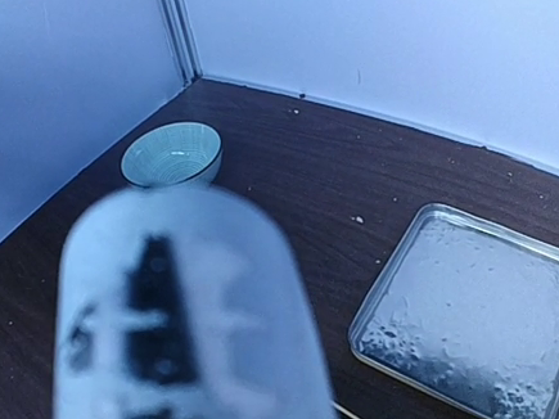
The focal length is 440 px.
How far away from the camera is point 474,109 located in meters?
0.49

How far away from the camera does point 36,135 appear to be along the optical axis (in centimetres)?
51.7

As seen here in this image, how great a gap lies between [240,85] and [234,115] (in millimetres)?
86

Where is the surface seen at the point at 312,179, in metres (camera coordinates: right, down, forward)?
(0.037, -0.033, 0.482)

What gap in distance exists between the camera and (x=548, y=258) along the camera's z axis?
1.193 feet

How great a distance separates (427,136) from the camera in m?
0.52

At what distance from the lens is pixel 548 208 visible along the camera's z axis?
0.41 metres

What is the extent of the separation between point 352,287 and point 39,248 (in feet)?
1.15

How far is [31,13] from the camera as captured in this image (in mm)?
454

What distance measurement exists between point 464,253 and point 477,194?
9.0 centimetres

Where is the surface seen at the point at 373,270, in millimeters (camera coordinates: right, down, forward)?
(85, 55, 386)

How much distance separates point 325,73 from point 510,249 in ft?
1.14

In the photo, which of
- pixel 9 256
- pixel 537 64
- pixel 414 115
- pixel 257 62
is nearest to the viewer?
pixel 537 64

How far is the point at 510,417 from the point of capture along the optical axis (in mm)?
271

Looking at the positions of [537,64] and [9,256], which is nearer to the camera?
[537,64]

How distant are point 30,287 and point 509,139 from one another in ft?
1.91

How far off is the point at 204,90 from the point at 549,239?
0.52 metres

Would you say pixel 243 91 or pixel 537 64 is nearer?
pixel 537 64

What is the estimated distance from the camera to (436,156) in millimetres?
490

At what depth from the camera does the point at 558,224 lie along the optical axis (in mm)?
396

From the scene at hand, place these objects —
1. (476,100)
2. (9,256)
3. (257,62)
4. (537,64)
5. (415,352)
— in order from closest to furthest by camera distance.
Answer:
1. (415,352)
2. (537,64)
3. (9,256)
4. (476,100)
5. (257,62)

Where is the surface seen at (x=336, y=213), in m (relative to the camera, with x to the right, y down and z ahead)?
(0.057, 0.004, 0.440)
